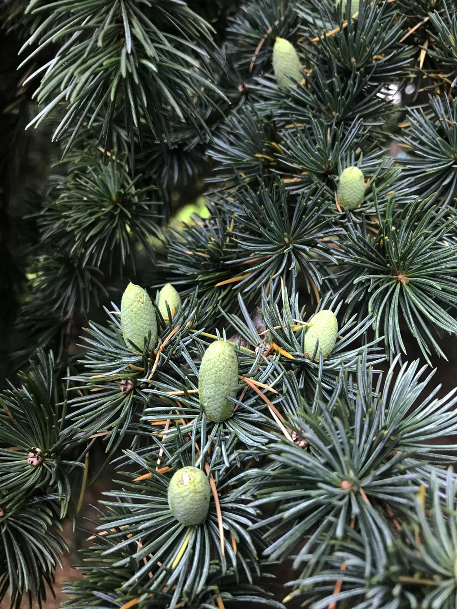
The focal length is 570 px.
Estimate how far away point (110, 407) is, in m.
0.271
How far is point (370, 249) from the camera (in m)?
0.284
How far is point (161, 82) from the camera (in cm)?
26.9
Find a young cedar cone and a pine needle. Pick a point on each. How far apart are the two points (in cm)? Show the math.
Young cedar cone: pixel (218, 380), depth ~ 23.6 cm
Pine needle: pixel (217, 509), depth ~ 22.5 cm
Difference in the image plane ~ 4.9 cm
Depth difference = 23.6 - 22.5 = 1.1 cm
Straight-line distance = sqrt(difference in the image plane**2 + depth difference**2) = sqrt(4.9**2 + 1.1**2) = 5.0 cm
